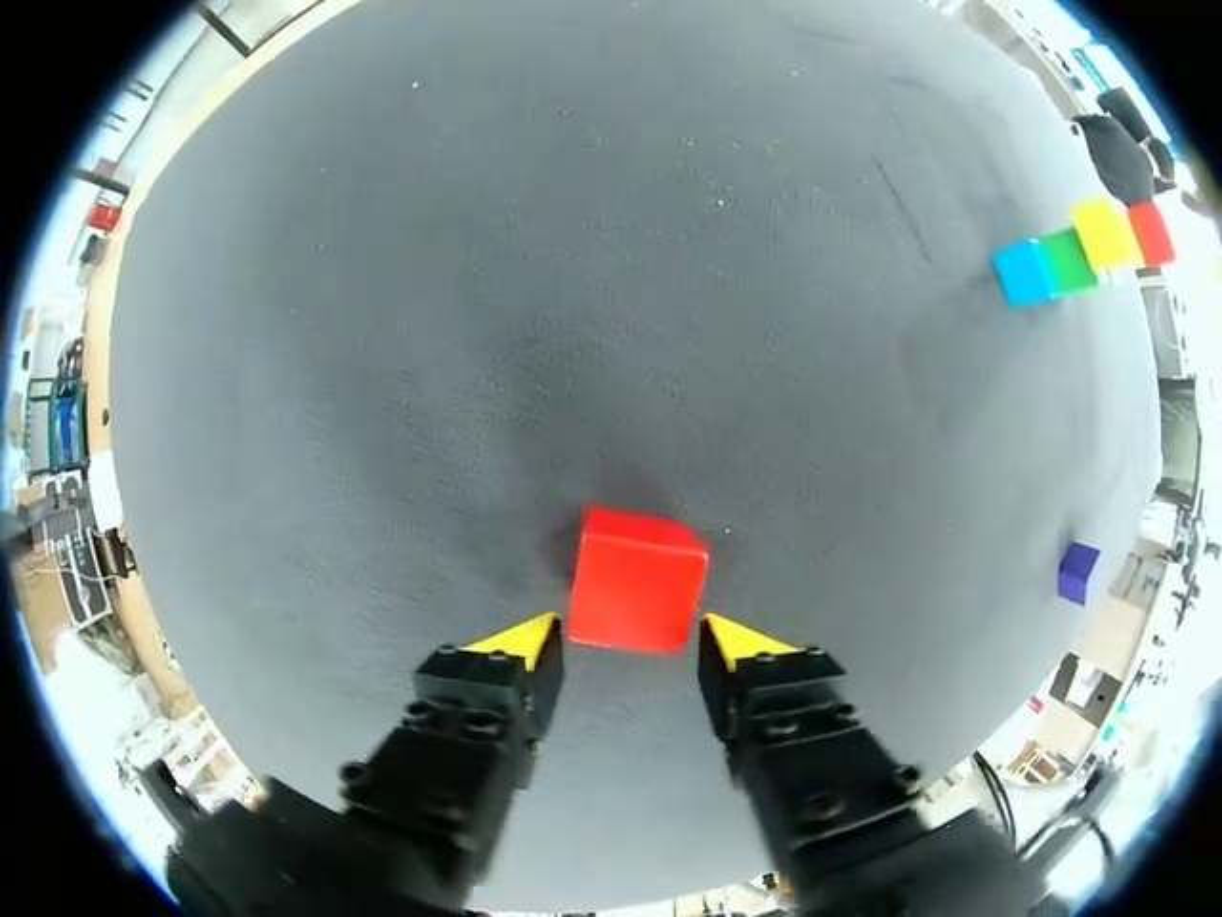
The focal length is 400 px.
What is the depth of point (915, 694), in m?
0.137
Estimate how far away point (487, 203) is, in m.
0.103
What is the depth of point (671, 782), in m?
0.130
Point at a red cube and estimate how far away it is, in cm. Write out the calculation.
Position in the image: (642, 564)
Endpoints: (575, 573), (699, 594)
Size in the image = √((699 − 575)² + (594 − 573)²) = 126 px
Real size ≈ 3.0 cm
Depth = focal length × real size / size in the image = 400 × 3.0 / 126 = 9.5 cm
